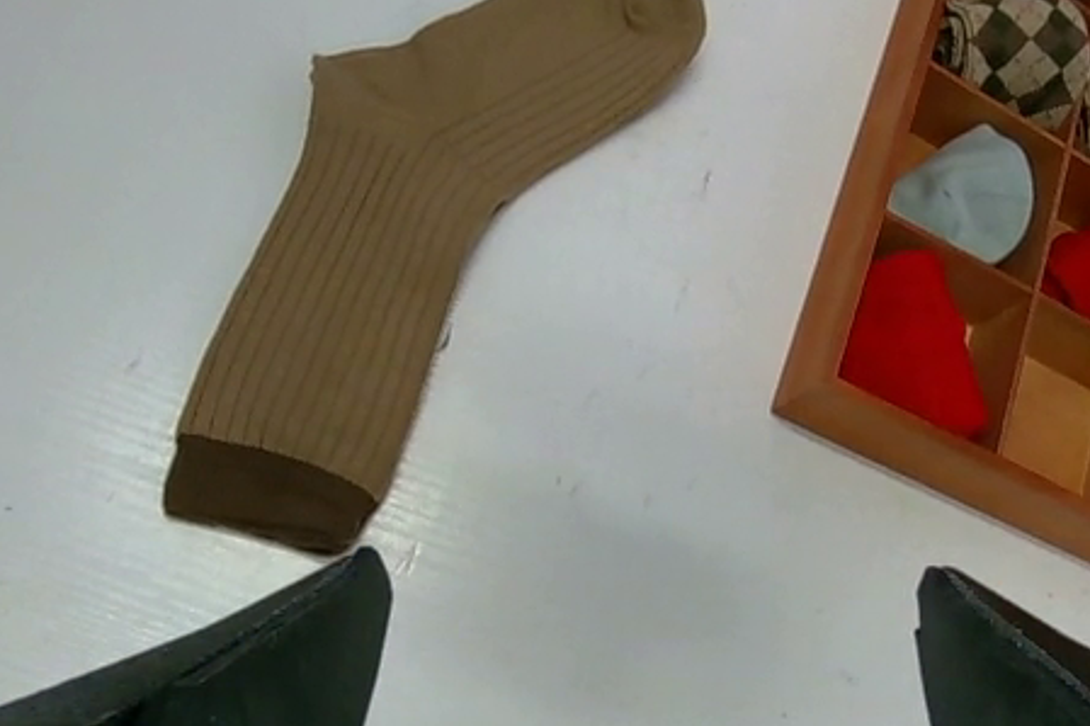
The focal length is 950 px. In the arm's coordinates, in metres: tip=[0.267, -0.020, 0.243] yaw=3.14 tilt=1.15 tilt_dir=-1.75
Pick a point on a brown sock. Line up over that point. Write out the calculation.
Brown sock: at (413, 224)
Spot straight below the gripper: (449, 651)
Error right in the picture ≈ -0.027 m
Error up in the picture ≈ 0.171 m
Picture right, in the arm's axes = (cos(yaw), sin(yaw)) = (cos(3.14), sin(3.14)) = (-1.000, 0.002)
Picture up, in the arm's axes = (-sin(yaw), cos(yaw)) = (-0.002, -1.000)
Move = error right · picture right + error up · picture up = -0.027 · (-1.000, 0.002) + 0.171 · (-0.002, -1.000) = (0.027, -0.171) m
Target = tip + move = (0.267, -0.020) + (0.027, -0.171) = (0.294, -0.191) m
Length of the move = √(0.027² + (-0.171)²) = 0.173 m
Lined up to begin with (within 0.02 m)? 0.173 ≥ 0.02, so no
